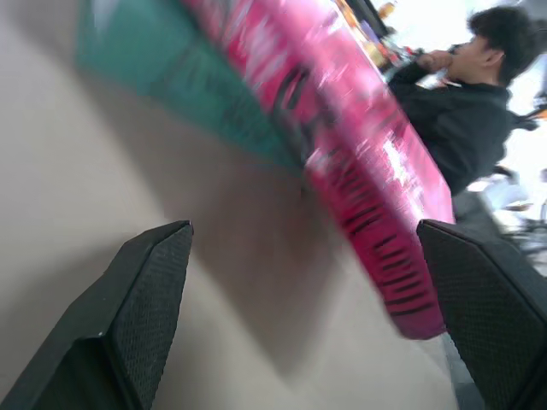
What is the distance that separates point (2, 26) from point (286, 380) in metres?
0.147

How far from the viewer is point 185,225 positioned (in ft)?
0.314

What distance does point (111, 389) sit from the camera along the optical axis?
0.060 metres

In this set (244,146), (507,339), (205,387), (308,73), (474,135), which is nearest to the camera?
(507,339)

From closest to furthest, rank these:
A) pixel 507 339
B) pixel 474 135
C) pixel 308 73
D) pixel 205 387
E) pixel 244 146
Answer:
pixel 507 339 < pixel 205 387 < pixel 308 73 < pixel 244 146 < pixel 474 135

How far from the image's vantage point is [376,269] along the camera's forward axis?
12.8 cm

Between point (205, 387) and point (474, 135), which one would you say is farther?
point (474, 135)

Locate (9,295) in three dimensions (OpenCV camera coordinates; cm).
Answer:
(-5.5, 1.9, 6.9)

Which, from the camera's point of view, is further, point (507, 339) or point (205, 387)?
point (205, 387)

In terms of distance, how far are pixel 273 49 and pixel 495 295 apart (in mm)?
103

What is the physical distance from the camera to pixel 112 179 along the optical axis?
0.104 metres

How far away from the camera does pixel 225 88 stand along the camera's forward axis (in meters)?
0.137

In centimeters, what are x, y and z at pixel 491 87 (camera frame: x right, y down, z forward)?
(60.8, -33.5, 92.1)

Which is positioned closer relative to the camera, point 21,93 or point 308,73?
point 21,93

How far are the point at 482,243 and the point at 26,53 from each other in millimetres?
137

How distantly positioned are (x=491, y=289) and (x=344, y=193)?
0.207ft

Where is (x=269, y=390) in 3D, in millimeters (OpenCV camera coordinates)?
(-1, 62, 113)

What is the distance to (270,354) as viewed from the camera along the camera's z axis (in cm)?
12.1

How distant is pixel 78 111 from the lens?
106 millimetres

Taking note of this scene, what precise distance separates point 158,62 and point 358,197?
89 mm

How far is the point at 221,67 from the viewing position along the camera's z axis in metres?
0.128

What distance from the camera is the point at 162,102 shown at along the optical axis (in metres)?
0.138

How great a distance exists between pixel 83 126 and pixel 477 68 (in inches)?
43.93
